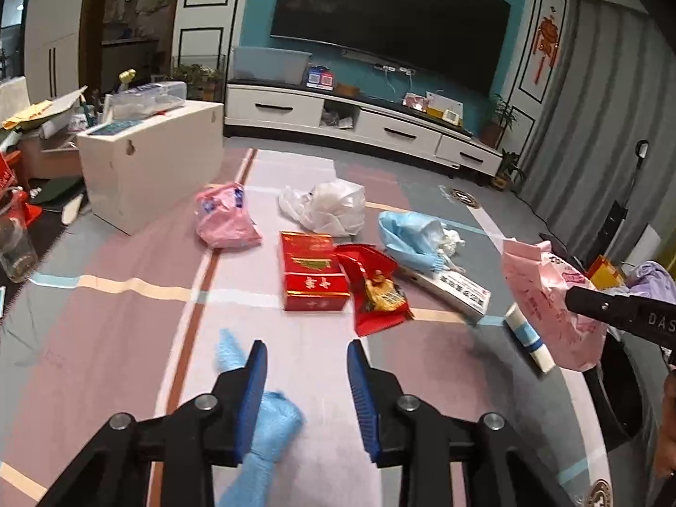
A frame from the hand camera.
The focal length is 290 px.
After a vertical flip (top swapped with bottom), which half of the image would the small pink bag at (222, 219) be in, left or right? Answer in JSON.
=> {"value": "left"}
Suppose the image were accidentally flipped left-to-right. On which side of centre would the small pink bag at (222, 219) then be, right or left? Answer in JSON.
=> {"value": "right"}
